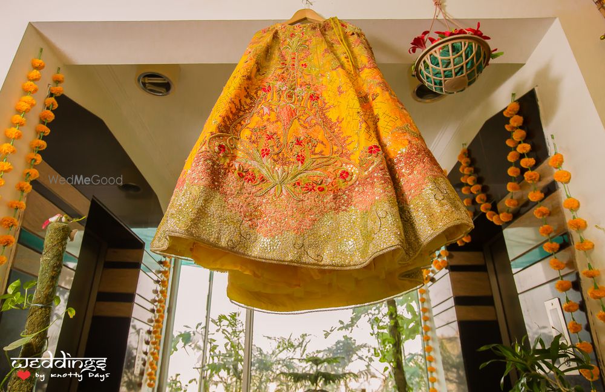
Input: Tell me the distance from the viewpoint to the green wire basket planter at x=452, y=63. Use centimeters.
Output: About 164.2 centimeters.
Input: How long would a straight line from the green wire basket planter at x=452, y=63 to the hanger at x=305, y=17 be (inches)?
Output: About 24.7 inches.
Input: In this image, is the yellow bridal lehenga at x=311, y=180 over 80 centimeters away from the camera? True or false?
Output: True.
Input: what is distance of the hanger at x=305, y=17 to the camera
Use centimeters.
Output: About 183.9 centimeters.
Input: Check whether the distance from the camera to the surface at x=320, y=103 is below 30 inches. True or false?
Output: False.
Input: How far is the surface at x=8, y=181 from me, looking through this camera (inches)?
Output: About 69.0 inches.
